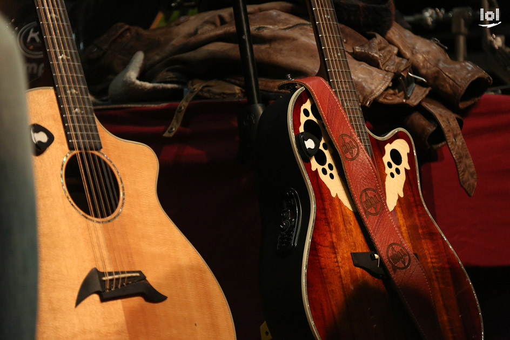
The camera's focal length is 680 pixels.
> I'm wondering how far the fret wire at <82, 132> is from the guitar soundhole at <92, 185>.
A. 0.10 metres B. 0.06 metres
A
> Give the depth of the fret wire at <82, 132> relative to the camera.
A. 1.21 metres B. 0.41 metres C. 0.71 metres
A
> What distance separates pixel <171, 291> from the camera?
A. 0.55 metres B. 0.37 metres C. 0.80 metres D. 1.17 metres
D
